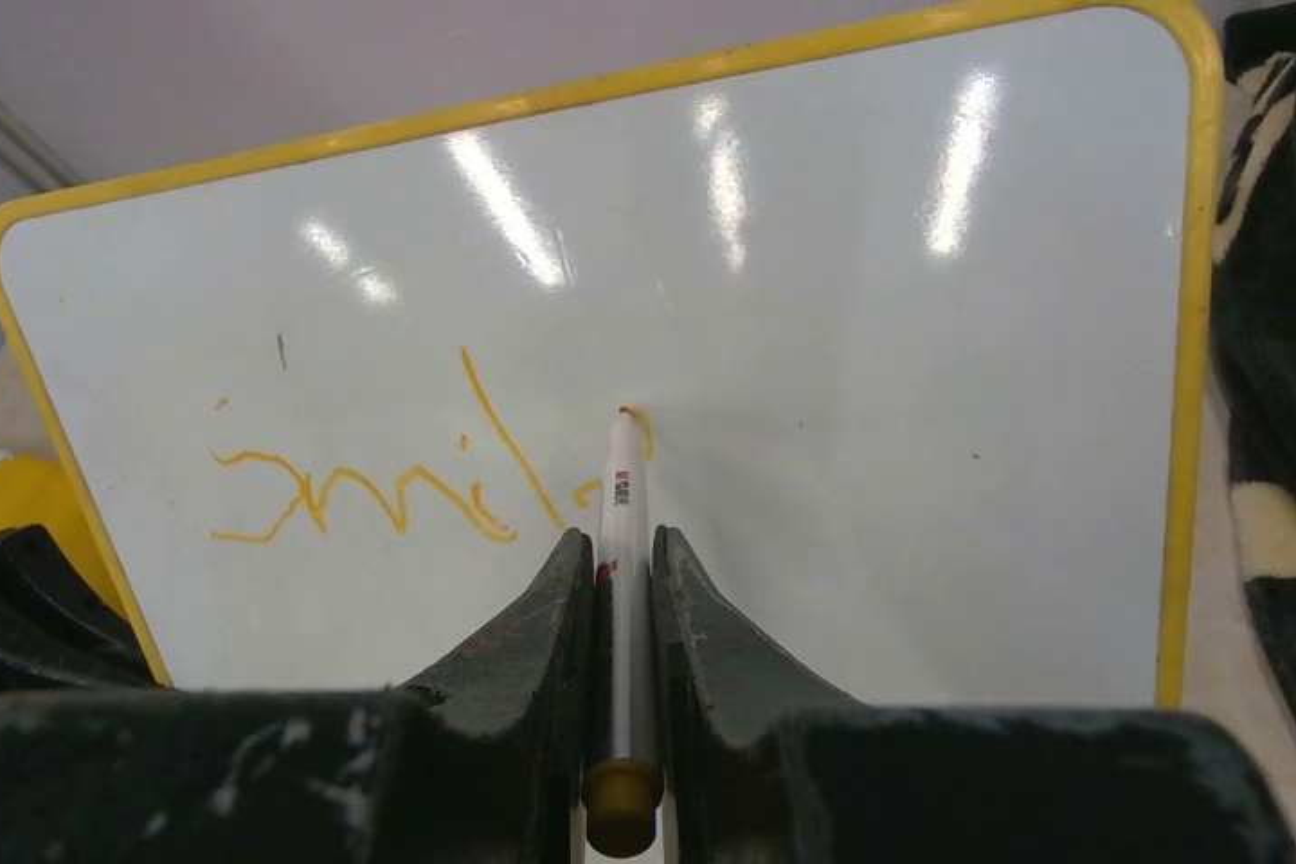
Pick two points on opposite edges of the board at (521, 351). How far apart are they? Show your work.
True span ≈ 34.8 cm
Edges: (17, 351), (1203, 351)
Span in the image = 1203 − 17 = 1186 px
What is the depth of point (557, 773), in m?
0.069
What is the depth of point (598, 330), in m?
0.210
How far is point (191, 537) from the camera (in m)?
0.269
